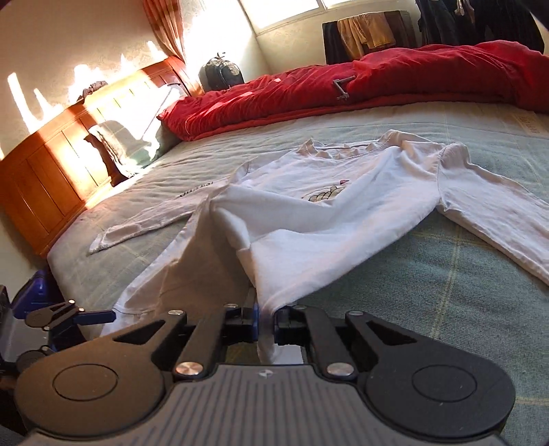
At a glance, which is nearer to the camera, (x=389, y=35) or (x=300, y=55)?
(x=389, y=35)

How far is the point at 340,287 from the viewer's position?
236mm

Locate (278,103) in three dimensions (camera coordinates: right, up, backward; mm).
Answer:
(45, 471, -828)

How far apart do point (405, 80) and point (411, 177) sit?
46.4 cm

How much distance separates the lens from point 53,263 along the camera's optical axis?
2.407ft

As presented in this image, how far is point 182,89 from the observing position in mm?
1425

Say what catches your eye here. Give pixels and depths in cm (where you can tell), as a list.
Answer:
- wooden headboard [69,147]: 99.6 cm
- shirt [308,233]

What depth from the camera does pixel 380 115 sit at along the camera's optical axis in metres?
0.553

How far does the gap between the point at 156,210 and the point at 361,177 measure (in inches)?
19.34

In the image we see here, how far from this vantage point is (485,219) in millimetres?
212

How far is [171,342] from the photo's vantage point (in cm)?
7.1

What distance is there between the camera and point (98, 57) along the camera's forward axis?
103.4cm

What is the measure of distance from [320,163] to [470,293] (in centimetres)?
34.8

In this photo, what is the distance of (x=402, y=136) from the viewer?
0.395 metres

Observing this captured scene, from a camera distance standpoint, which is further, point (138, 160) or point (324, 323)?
point (138, 160)

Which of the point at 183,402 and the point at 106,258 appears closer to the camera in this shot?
the point at 183,402

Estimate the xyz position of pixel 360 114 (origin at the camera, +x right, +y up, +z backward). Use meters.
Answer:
(0.257, 0.330, -0.608)

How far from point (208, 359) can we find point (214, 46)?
244.6 cm
